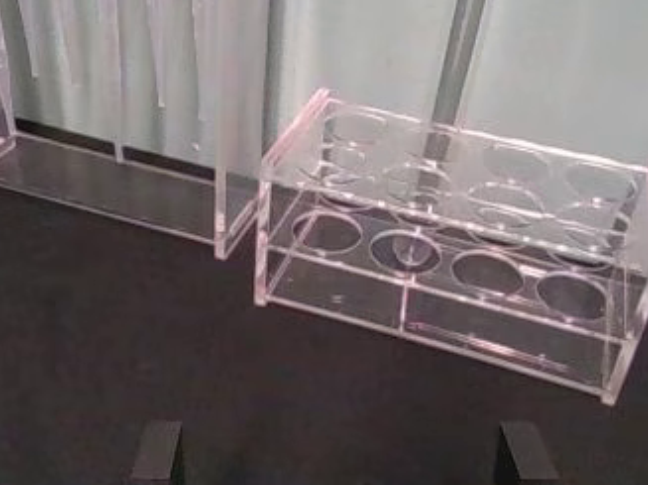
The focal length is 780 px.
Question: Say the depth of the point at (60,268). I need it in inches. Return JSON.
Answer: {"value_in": 14.0}

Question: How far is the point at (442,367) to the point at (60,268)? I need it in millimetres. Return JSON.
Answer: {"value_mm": 176}

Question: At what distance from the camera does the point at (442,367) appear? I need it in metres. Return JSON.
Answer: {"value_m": 0.325}

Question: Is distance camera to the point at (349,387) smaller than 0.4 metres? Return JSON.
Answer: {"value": true}

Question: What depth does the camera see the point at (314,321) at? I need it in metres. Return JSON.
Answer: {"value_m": 0.340}

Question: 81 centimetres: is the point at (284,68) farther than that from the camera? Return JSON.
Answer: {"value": false}

